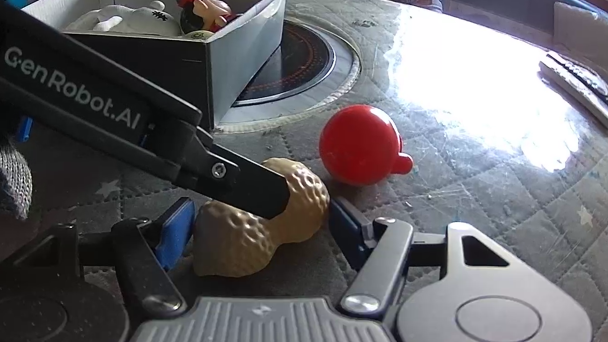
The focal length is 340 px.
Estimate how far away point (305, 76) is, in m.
0.315
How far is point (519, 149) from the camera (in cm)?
22.7
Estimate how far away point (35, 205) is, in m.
0.174
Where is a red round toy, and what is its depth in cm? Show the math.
Position in the image: (362, 144)
Endpoints: (341, 109), (378, 182)
Span in the image = √((378 − 341)² + (182 − 109)²) = 82 px
True span ≈ 4.6 cm
Distance = focal length × true span ÷ span in the image = 340 × 4.6 ÷ 82 = 19.1 cm
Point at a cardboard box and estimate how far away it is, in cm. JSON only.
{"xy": [244, 43], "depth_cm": 25.4}
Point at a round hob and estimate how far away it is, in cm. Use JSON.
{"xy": [298, 62], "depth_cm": 33.9}
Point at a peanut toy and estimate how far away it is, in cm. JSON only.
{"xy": [261, 231], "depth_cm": 12.4}
